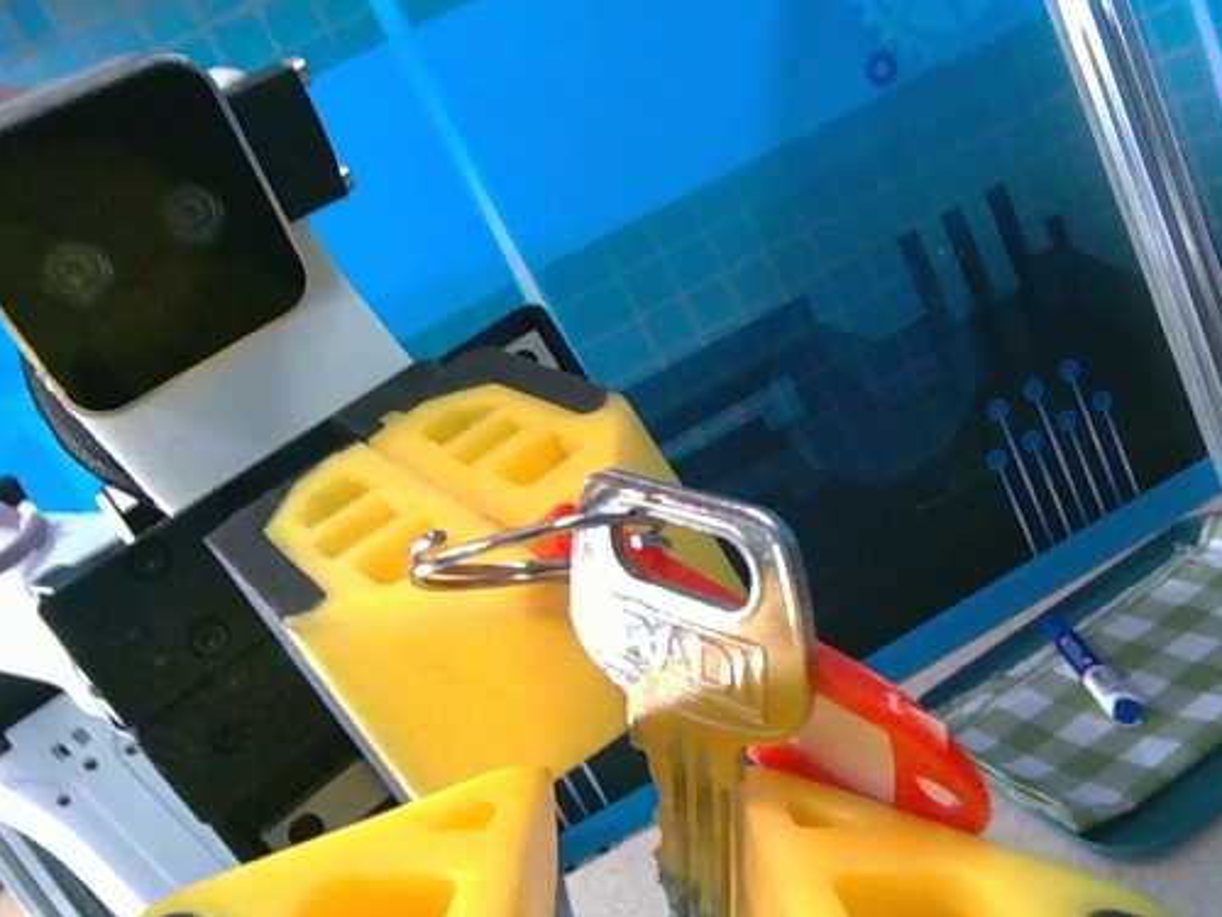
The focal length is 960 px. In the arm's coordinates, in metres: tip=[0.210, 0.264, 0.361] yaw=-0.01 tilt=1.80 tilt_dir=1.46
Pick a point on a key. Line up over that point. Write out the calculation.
Key: pixel (712, 676)
Spot straight below the gripper: (641, 815)
Gap right in the image ≈ 0.013 m
Gap up in the image ≈ -0.009 m (measured parallel to the ground, though from here the point appears above the landing spot)
Image right, in the arm's axes = (cos(yaw), sin(yaw)) = (cos(-0.01), sin(-0.01)) = (1.000, -0.010)
Image up, in the arm's axes = (-sin(yaw), cos(yaw)) = (0.010, 1.000)
Move = gap right × image right + gap up × image up = 0.013 × (1.000, -0.010) + (-0.009) × (0.010, 1.000) = (0.013, -0.009) m
New position = tip + move = (0.210, 0.264) + (0.013, -0.009) = (0.223, 0.255) m
Distance to move = √(0.013² + (-0.009)²) = 0.016 m
Lined up before the move (within 0.02 m)? 0.016 < 0.02, so yes
